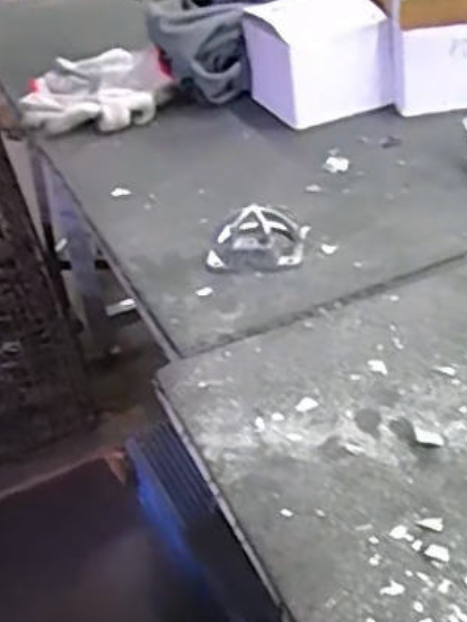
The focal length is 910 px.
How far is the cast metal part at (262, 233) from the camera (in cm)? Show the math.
Edge pixels: (213, 236), (307, 235)
Actual size: about 8.4 cm
Apparent size = sqrt((307 - 213)^2 + (236 - 235)^2) = 94 px
Distance from the camera = focal length * actual size / apparent size = 910 * 8.4 / 94 = 81.3 cm
